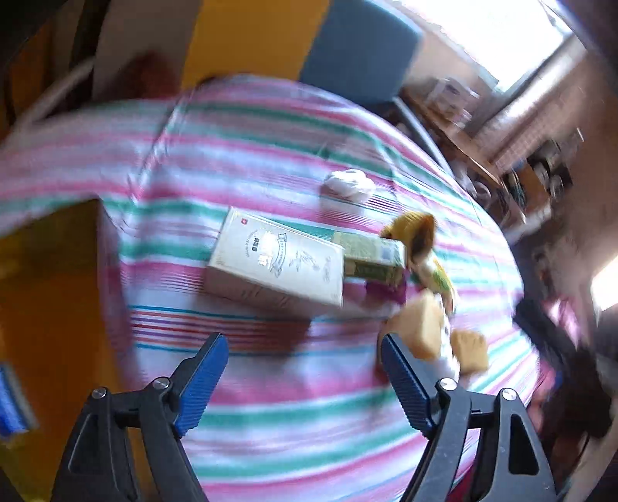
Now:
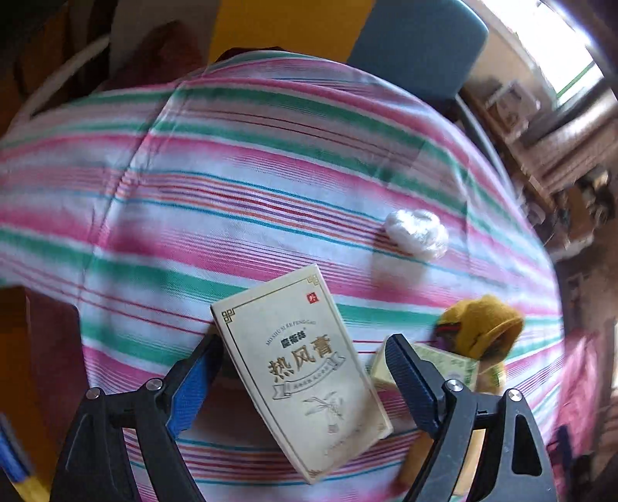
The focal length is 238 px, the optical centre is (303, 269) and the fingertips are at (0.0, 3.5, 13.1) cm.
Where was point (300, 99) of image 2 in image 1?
[264, 109]
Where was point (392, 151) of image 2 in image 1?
[329, 137]
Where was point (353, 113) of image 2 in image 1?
[301, 115]
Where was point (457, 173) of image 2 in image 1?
[381, 149]
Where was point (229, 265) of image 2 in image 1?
[229, 202]
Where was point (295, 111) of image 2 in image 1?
[261, 117]
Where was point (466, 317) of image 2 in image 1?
[393, 228]
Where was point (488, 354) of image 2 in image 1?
[417, 250]
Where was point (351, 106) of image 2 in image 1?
[298, 111]
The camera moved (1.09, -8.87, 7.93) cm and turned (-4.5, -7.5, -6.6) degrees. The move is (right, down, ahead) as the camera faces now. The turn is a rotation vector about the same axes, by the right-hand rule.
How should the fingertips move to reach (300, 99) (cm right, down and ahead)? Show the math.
In image 1: (264, 109)
Lens distortion: too large to triangulate
Estimated depth ≈ 17.9 cm
Right of the camera ≈ -0.3 cm
Down from the camera ≈ -15.7 cm
Offset = (right, down, depth) − fingertips = (-0.3, -15.7, 17.9) − (0.0, 3.5, 13.1) = (-0.3, -19.2, 4.8) cm
Would the fingertips close on that exact spot? no
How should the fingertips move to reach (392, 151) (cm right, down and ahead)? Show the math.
In image 1: (329, 137)
Lens distortion: too large to triangulate
Estimated depth ≈ 20.0 cm
Right of the camera ≈ 8.7 cm
Down from the camera ≈ -11.6 cm
Offset = (right, down, depth) − fingertips = (8.7, -11.6, 20.0) − (0.0, 3.5, 13.1) = (8.7, -15.1, 6.9) cm
Would the fingertips close on that exact spot? no
